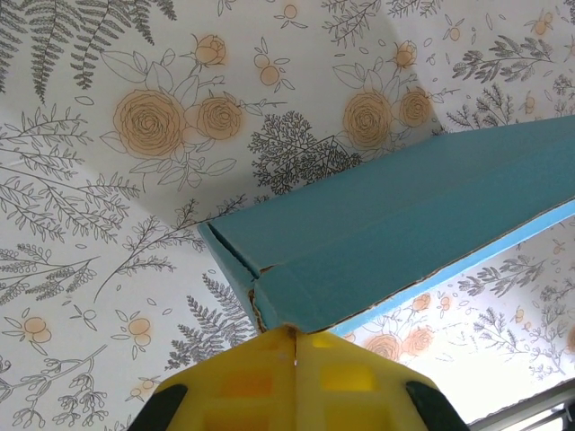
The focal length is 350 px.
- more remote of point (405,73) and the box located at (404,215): point (405,73)
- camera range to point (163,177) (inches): 8.5
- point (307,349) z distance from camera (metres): 0.077
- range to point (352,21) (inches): 9.3
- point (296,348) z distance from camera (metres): 0.078
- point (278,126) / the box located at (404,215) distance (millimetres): 127
